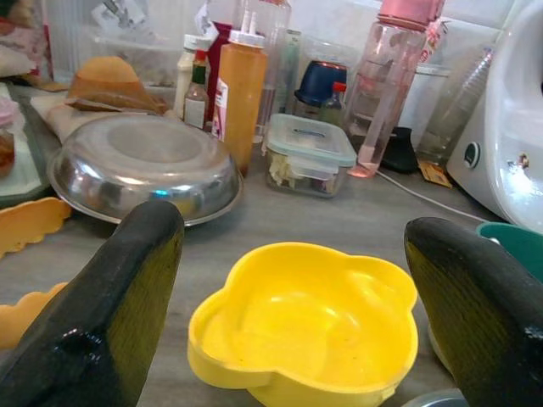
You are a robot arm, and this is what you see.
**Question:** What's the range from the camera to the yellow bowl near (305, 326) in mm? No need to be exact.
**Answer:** 224 mm

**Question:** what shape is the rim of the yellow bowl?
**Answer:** wavy, with rounded lobes

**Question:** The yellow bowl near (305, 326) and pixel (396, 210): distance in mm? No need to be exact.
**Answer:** 266 mm

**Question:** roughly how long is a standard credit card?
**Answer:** about 8.6 cm

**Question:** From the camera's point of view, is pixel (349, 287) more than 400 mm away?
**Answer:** No

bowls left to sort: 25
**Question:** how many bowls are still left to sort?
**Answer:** 25 bowls

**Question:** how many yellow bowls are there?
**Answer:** one

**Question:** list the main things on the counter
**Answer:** yellow bowl, metal bowl, lidded plastic container, bottles, white appliance

